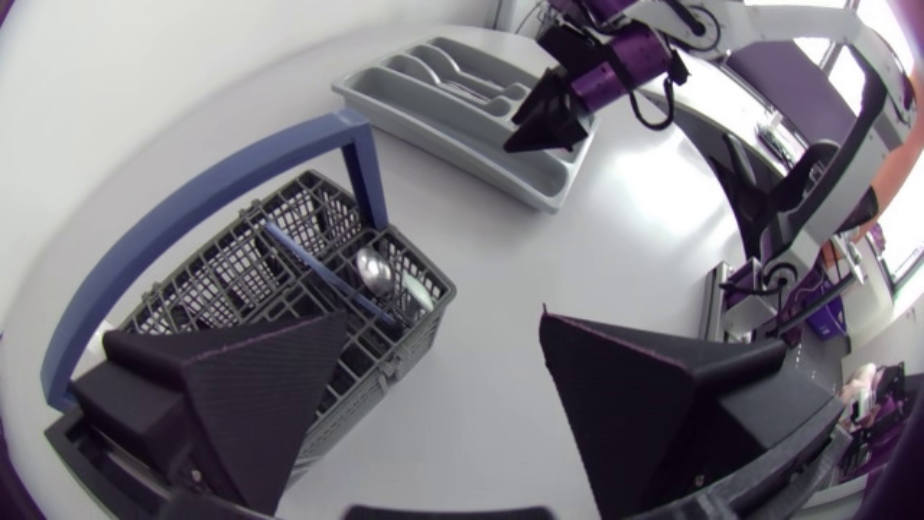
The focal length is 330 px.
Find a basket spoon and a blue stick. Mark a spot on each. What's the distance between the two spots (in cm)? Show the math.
Basket spoon: pixel (378, 270), depth ≈ 17.1 cm
Blue stick: pixel (321, 270), depth ≈ 17.8 cm
Gap across the image ≈ 3.6 cm
Depth gap = 17.8 - 17.1 = 0.7 cm
Distance = sqrt(gap across the image^2 + depth gap^2) = sqrt(3.6^2 + 0.7^2) = 3.7 cm
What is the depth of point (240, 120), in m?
0.439
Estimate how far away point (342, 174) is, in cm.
39.4
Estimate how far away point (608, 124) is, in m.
0.562
